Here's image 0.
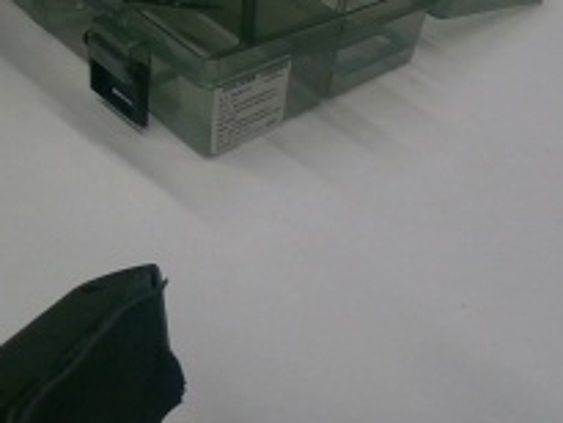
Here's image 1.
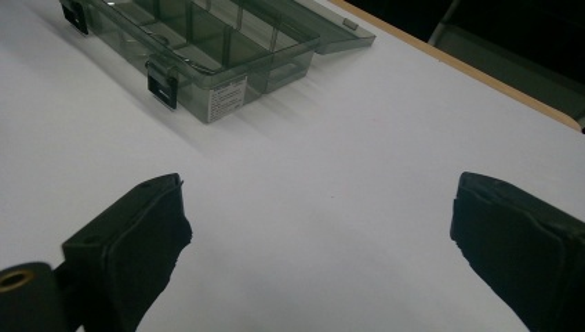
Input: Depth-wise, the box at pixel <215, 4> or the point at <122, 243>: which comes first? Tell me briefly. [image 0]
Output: Should be the point at <122, 243>.
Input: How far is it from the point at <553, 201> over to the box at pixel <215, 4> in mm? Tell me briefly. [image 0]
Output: 171 millimetres or so.
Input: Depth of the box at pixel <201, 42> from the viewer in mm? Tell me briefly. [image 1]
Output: The box at pixel <201, 42> sits about 273 millimetres away.
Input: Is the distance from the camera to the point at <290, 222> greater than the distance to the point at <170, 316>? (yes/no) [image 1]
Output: yes
